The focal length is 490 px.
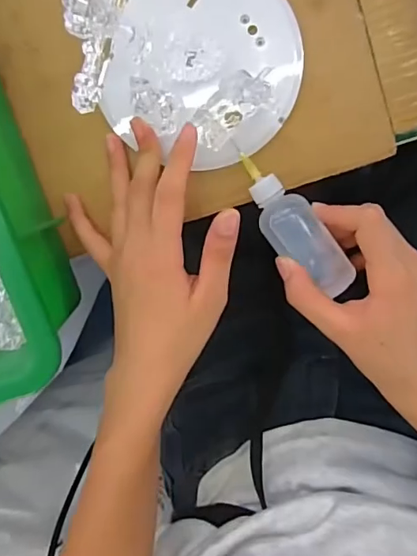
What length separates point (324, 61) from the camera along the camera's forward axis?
28.9 centimetres

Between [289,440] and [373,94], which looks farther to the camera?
[289,440]

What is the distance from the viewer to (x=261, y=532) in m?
0.380

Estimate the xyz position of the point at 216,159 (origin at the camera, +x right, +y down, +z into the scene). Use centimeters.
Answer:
(0.6, -7.8, 30.6)

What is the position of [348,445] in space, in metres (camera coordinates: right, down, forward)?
(0.112, 0.128, 0.407)

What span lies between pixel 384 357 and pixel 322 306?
4.6 cm

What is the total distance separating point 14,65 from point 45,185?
3.14 inches

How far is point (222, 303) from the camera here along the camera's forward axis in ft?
0.978

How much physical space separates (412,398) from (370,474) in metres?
0.120

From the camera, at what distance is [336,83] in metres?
0.292

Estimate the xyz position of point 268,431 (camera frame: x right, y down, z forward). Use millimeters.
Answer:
(51, 123, 430)

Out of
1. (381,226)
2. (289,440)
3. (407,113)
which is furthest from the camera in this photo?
(289,440)

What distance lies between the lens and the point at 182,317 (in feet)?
0.949

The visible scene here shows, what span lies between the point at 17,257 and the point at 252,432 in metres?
0.262

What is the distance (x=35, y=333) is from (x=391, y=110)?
0.247 m

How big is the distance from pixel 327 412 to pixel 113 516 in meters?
0.184

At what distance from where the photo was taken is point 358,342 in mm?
299

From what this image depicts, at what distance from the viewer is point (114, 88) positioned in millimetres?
296

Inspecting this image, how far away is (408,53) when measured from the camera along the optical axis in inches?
11.30

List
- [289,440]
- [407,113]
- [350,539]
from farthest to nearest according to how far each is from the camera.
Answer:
[289,440] → [350,539] → [407,113]

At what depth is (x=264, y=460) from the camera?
424mm
